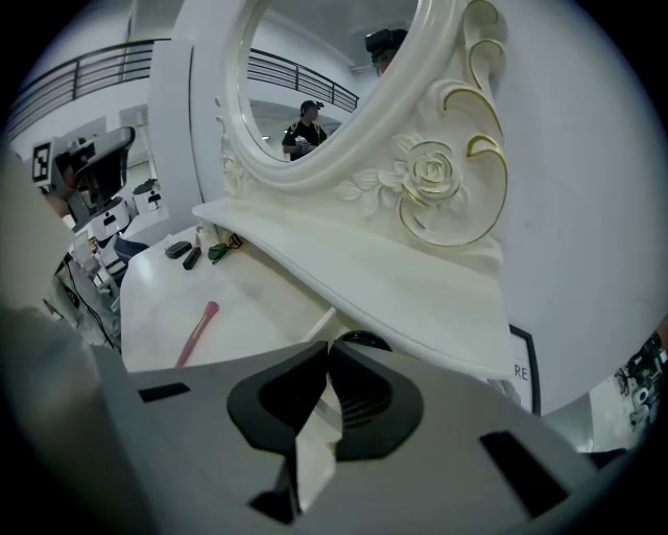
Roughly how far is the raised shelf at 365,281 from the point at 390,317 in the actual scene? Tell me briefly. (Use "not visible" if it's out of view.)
About 1.7 inches, straight-line.
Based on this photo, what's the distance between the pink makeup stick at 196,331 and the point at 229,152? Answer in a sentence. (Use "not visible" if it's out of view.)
I'd say 18.4 inches.
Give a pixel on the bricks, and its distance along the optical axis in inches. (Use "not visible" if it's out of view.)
not visible
